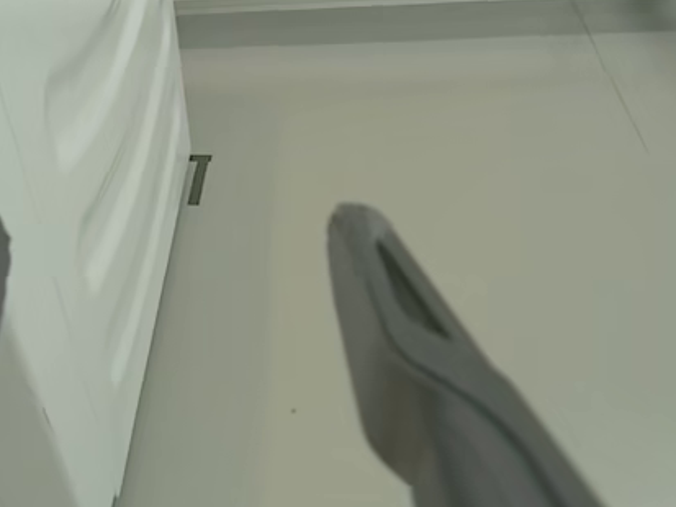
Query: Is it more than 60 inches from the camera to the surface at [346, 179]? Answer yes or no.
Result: No
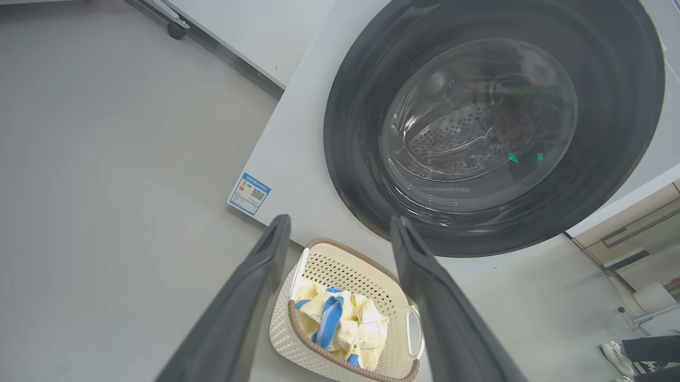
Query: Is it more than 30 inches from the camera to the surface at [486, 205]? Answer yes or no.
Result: No
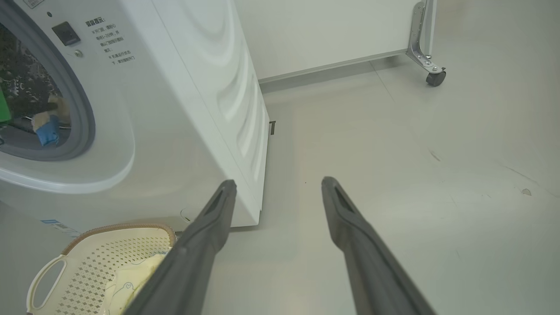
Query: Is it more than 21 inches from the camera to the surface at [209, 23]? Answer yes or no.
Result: No
